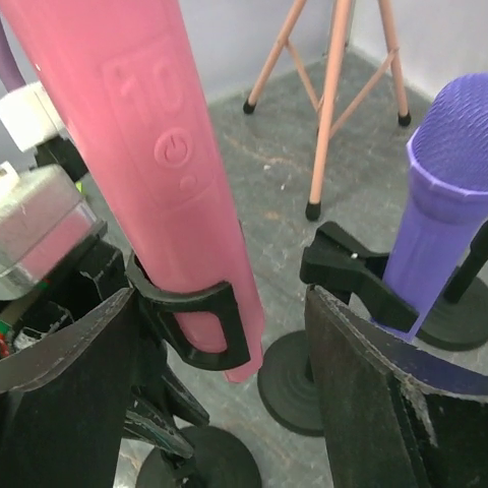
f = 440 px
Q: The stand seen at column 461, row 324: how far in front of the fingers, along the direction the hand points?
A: Still 5.9 inches.
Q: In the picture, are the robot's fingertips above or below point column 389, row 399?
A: In the picture, the robot's fingertips are above point column 389, row 399.
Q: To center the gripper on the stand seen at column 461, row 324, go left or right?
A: It's right for the stand seen at column 461, row 324.
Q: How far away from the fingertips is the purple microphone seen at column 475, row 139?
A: I'd put it at 4.5 inches.
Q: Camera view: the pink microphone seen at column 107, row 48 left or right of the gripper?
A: Looks like left.
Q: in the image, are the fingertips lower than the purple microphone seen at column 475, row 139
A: Yes.
